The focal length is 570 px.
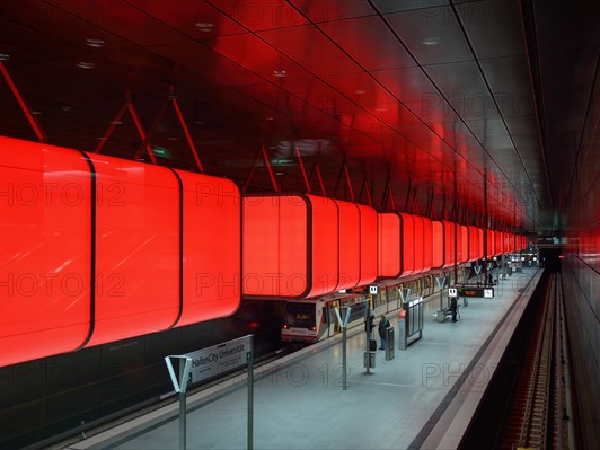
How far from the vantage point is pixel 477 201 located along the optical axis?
20.0 m

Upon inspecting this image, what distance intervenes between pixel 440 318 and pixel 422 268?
14491 mm

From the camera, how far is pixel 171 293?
345cm

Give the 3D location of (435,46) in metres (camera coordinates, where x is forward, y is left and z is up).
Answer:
(4.16, -0.99, 1.30)

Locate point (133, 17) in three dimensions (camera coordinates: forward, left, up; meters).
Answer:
(3.66, 1.06, 1.32)

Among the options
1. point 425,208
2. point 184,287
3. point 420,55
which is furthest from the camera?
point 425,208

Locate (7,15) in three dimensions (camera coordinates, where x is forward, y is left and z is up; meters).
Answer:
(3.76, 1.91, 1.37)

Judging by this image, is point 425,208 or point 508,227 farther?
point 508,227

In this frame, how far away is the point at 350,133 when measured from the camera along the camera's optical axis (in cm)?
775

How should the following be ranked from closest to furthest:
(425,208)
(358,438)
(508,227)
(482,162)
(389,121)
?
(389,121) → (358,438) → (482,162) → (425,208) → (508,227)

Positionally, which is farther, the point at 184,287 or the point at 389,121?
the point at 389,121

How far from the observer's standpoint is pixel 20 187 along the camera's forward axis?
247 centimetres

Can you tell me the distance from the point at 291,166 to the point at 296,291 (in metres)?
6.95

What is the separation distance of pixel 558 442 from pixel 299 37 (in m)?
12.5

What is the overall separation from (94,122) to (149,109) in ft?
4.61

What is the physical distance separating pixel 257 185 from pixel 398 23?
1390 centimetres

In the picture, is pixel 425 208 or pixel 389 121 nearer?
pixel 389 121

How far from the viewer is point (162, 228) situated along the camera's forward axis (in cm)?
340

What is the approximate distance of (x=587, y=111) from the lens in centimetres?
664

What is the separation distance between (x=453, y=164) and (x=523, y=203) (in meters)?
12.4

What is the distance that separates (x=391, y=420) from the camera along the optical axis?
10099mm

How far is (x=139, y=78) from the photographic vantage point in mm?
5139

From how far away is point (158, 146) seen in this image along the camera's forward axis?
929 centimetres
